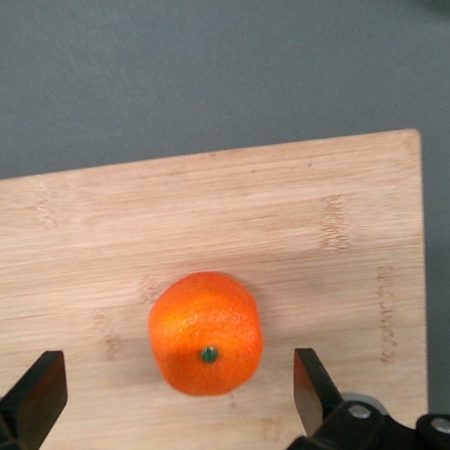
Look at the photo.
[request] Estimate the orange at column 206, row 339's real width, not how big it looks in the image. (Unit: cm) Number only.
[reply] 6.1
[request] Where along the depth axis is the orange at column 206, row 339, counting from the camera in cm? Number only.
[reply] 20.6
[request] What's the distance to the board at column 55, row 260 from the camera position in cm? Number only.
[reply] 25.5
